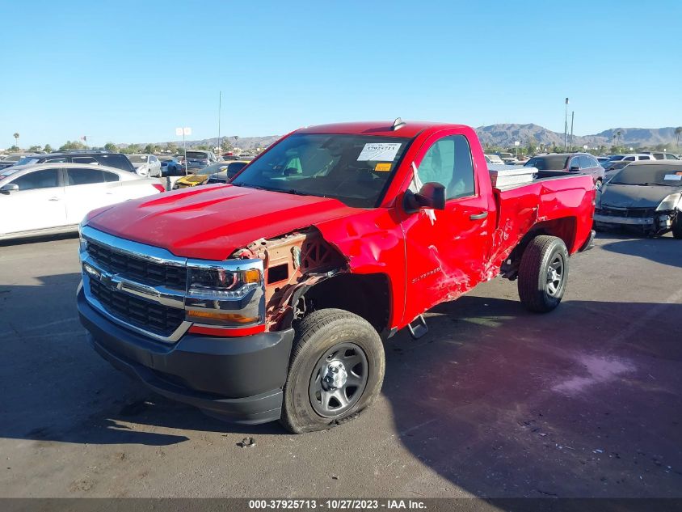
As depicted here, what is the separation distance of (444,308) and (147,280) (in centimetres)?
391

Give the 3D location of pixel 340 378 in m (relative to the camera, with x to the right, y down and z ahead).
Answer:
(0.00, 0.80, 3.50)

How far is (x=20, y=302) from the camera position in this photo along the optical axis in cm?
625

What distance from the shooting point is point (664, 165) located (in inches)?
472

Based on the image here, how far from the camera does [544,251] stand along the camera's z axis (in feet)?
18.7

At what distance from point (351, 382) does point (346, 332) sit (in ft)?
1.39

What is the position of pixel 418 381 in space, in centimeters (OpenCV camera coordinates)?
(62, 101, 430)

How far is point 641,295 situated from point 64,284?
24.7 feet

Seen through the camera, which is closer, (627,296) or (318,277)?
(318,277)

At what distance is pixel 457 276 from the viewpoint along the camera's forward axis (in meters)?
4.54

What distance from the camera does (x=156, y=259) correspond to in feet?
9.84

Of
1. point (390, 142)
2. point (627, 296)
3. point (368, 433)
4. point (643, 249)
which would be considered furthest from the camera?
point (643, 249)

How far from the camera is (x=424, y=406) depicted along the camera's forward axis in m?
3.90

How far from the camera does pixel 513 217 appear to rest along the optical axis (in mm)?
5256

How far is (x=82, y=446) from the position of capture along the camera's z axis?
3363 mm

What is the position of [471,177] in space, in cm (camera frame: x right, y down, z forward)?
(116, -70, 473)

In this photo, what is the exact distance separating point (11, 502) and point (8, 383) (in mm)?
1628

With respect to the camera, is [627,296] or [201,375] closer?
[201,375]

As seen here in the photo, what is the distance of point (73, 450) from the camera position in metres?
3.31

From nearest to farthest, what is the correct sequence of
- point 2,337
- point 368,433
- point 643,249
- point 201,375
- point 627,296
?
point 201,375, point 368,433, point 2,337, point 627,296, point 643,249

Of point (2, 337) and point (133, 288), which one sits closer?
point (133, 288)

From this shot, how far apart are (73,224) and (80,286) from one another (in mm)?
7577

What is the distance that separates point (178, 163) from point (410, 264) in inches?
1190
